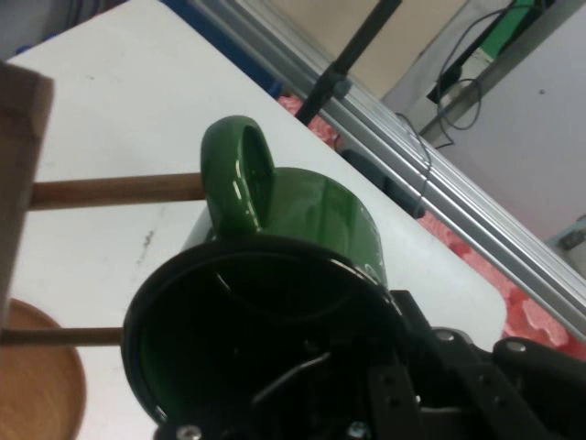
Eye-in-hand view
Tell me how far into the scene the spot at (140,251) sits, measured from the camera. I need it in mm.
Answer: around 496 mm
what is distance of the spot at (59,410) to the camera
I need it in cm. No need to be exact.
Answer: around 39 cm
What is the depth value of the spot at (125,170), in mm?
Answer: around 534 mm
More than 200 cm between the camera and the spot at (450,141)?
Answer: no
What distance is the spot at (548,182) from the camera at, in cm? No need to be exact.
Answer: around 102 cm
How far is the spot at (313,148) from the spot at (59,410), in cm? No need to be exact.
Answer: around 41 cm
